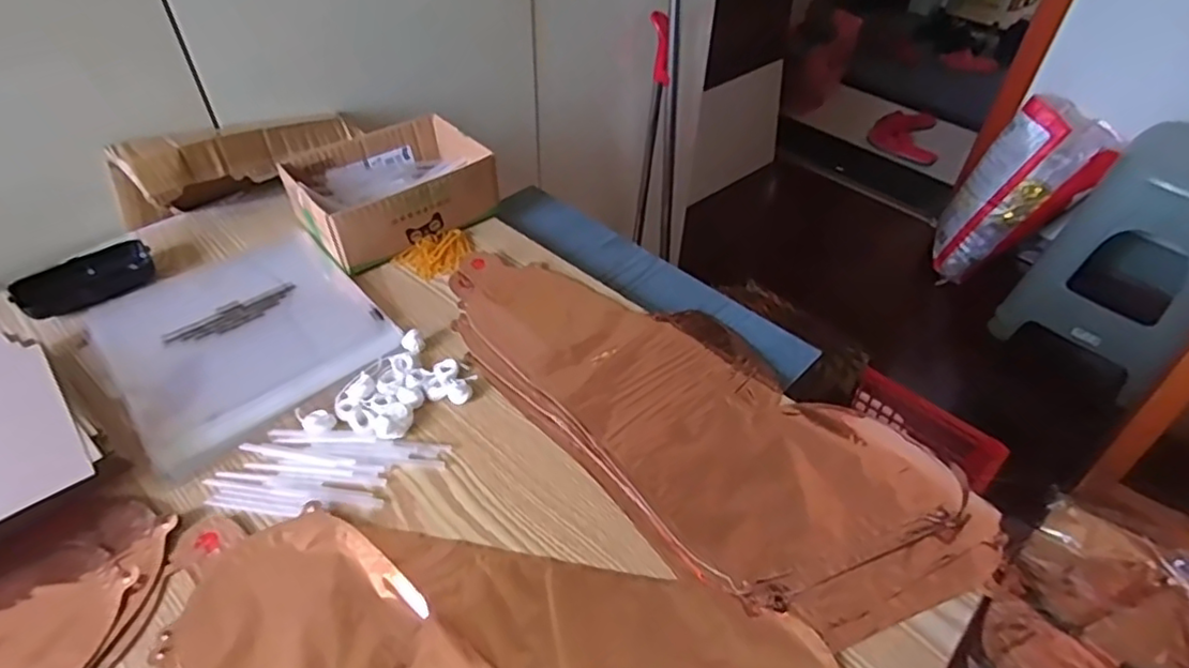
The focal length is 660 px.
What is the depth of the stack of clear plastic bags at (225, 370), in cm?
57.5
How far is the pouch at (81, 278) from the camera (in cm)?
60.6
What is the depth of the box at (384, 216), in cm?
67.9
